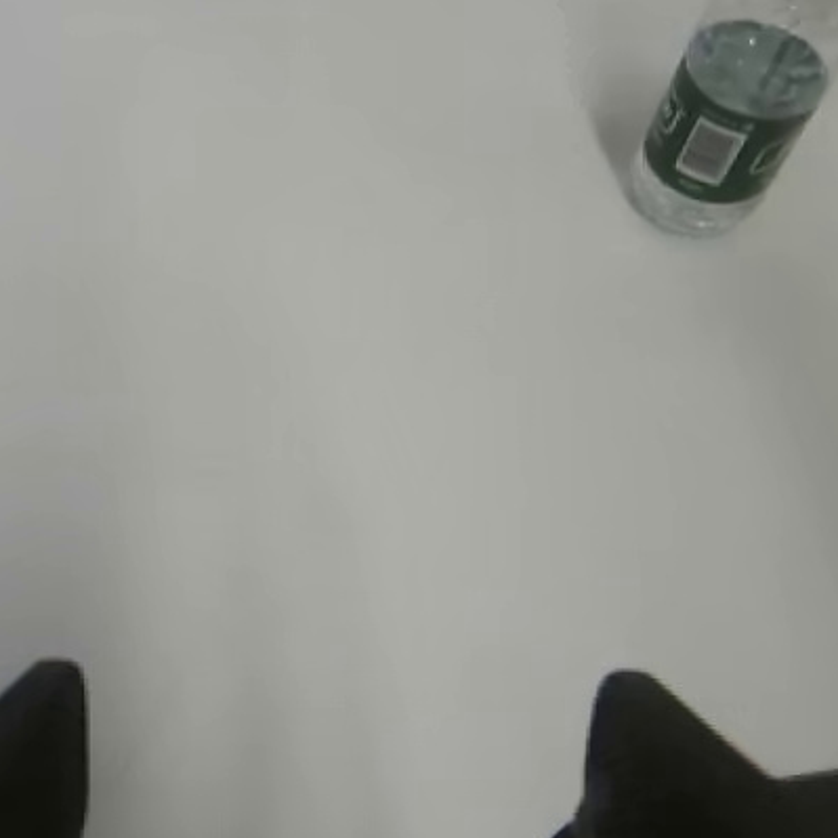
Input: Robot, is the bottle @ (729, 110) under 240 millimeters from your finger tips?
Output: No
